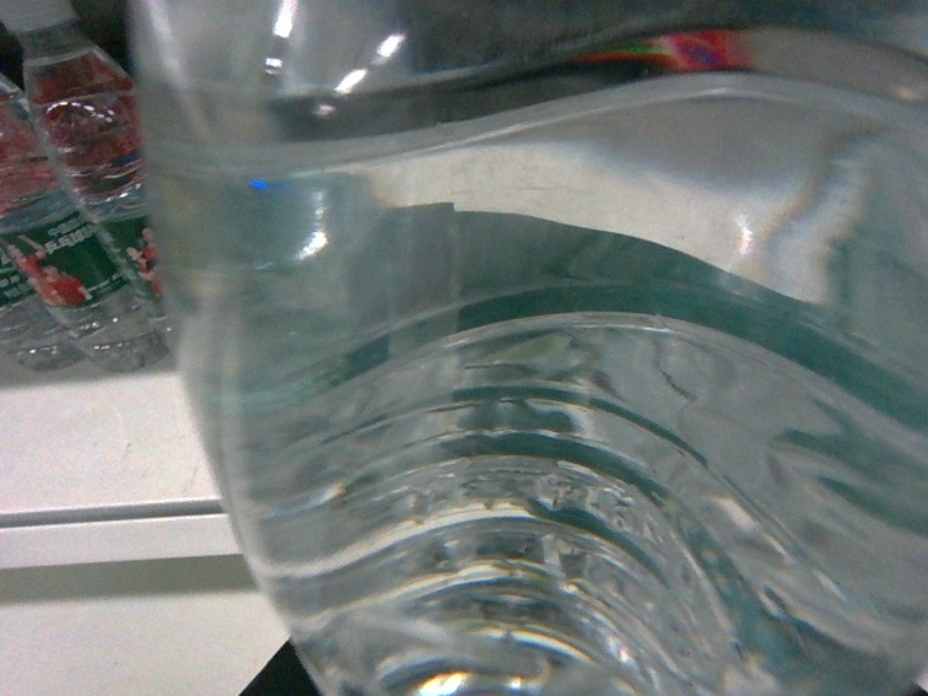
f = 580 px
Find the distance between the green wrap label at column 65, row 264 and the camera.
Somewhere near 33.6 cm.
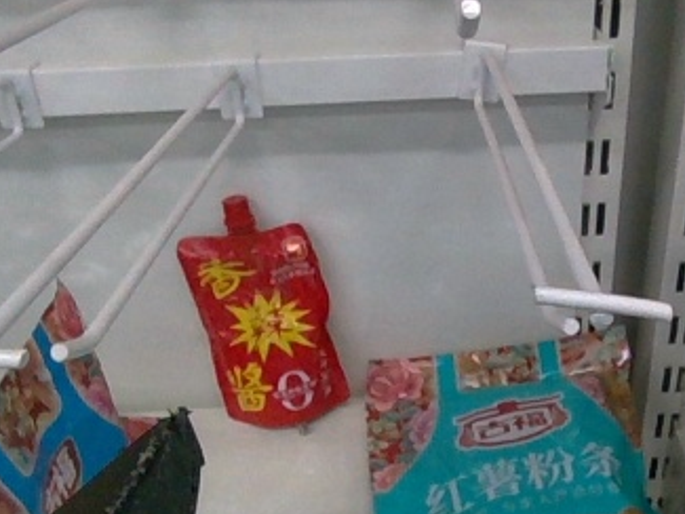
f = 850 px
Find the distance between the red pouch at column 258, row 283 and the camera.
Somewhere near 59.4 cm.
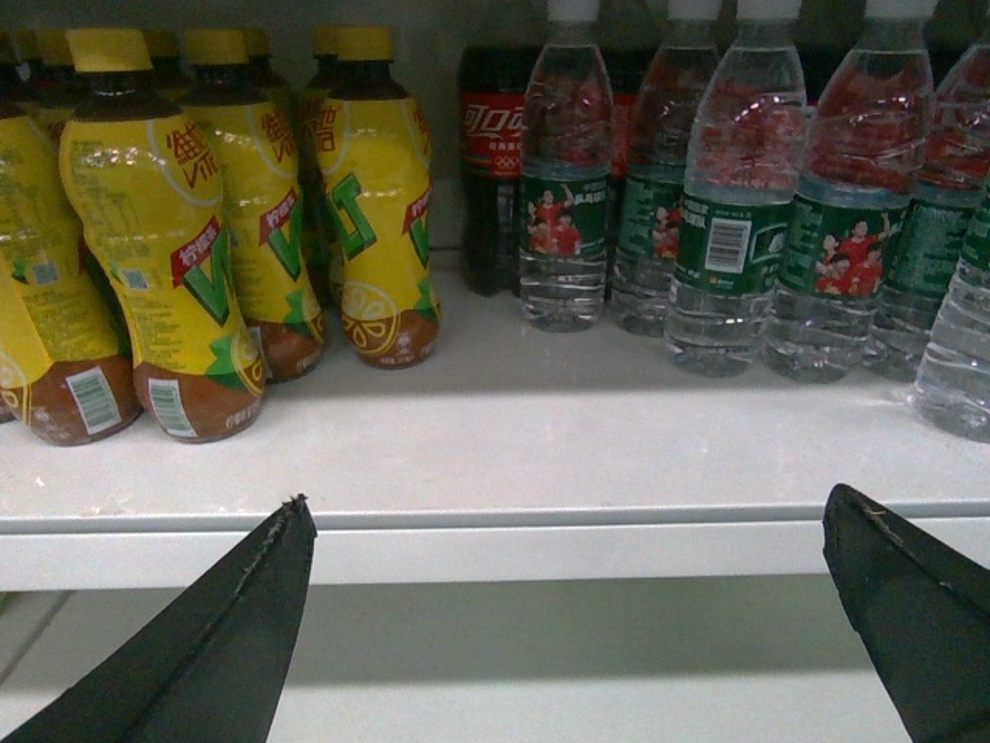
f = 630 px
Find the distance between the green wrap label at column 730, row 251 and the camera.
Somewhere near 37.0 cm.
